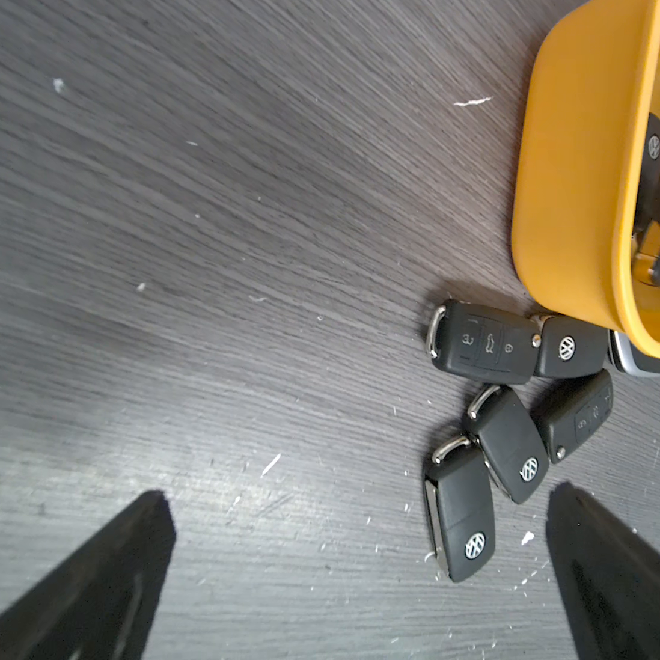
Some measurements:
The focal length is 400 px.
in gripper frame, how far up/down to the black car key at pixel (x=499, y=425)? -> 0.063 metres down.
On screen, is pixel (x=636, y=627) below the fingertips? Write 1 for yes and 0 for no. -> 1.
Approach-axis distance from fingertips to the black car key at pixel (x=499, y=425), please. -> 0.091 metres.
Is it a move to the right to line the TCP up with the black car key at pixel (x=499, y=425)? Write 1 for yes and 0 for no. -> 1
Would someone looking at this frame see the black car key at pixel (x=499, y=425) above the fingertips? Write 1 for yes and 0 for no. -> 1.
